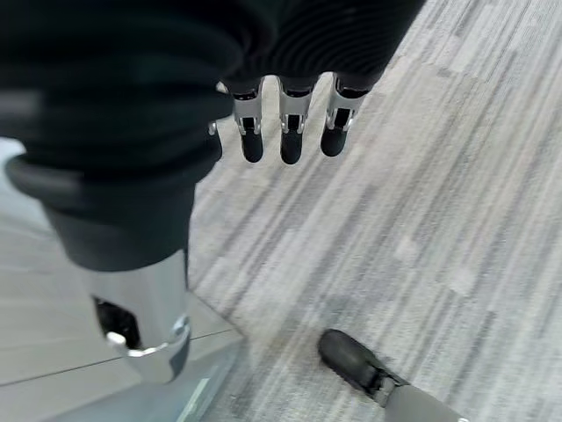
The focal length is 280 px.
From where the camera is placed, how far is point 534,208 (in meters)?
0.514

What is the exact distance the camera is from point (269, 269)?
0.565m

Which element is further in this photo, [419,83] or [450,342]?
[419,83]

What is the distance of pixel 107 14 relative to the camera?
0.045m

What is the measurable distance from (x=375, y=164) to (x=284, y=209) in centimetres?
21.3

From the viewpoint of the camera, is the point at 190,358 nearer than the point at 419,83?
Yes

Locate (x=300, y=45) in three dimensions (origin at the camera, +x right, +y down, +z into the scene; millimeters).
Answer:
(10, -51, 81)

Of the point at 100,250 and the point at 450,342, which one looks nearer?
the point at 100,250

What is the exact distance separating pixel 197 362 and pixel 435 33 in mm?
843

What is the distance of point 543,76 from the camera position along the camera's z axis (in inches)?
22.89

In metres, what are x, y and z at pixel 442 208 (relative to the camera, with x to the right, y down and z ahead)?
(0.337, -0.027, 0.543)

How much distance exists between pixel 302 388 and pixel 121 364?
0.367 meters

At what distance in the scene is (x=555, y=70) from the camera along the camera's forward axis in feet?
1.901

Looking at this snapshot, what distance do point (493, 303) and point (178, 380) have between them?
1.709 feet

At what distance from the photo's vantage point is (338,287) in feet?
1.752

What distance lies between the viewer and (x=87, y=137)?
0.045 metres

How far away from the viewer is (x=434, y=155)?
57.6 cm
